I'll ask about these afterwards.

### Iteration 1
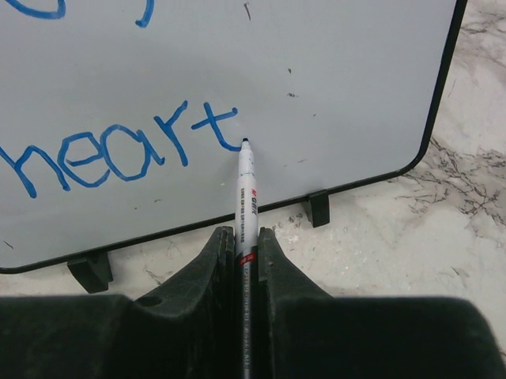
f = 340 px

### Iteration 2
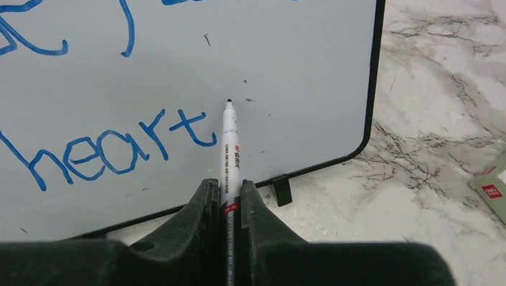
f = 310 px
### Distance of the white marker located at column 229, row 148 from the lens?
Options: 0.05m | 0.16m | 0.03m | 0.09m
0.16m

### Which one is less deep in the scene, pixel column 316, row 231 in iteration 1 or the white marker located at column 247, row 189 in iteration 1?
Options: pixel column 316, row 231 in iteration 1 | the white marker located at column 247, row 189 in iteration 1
the white marker located at column 247, row 189 in iteration 1

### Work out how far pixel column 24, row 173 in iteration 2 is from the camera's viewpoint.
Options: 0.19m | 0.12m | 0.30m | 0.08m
0.19m

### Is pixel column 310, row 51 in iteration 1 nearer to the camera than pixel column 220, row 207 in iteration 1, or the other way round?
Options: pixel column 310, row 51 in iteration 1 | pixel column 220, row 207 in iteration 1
pixel column 310, row 51 in iteration 1

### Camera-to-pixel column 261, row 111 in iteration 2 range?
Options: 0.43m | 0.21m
0.21m

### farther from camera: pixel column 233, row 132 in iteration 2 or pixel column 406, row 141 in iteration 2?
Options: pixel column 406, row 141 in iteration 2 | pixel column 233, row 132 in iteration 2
pixel column 406, row 141 in iteration 2

